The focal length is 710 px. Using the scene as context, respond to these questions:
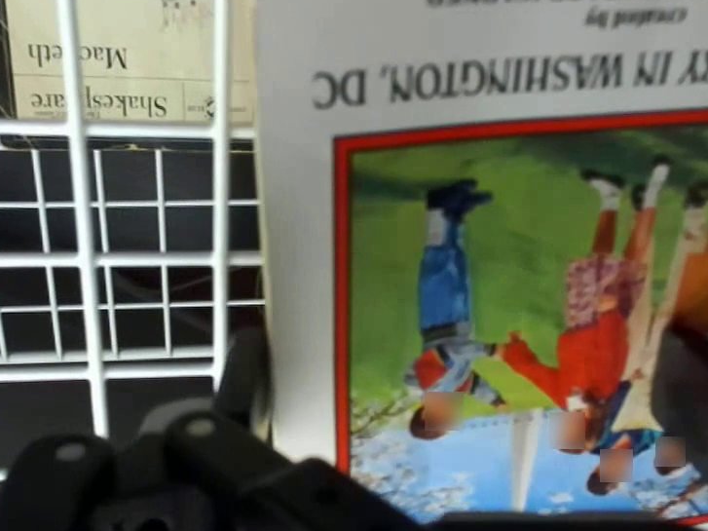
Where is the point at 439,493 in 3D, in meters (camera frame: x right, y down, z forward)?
(0.020, 0.053, 0.165)

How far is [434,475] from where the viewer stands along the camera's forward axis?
0.16 metres

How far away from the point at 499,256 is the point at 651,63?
0.142 feet

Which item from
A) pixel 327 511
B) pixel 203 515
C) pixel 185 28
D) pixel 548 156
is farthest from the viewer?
pixel 185 28

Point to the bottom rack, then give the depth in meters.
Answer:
(115, 86), 0.293 meters

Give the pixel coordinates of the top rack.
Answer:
(76, 126)

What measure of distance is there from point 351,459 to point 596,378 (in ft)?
0.19

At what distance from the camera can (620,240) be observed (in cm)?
14.4

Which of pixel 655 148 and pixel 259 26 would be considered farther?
pixel 655 148

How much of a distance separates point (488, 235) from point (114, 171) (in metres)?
0.42

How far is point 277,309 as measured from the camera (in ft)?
0.45

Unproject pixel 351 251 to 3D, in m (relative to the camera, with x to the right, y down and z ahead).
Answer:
(-0.001, -0.003, 0.135)

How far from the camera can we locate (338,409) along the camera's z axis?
15.0cm

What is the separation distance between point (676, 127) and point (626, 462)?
0.08 meters

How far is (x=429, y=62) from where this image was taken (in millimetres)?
121

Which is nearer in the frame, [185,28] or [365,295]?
[365,295]

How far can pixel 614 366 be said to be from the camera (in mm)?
158

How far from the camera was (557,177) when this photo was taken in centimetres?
13.6

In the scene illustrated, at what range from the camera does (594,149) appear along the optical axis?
13.4 centimetres
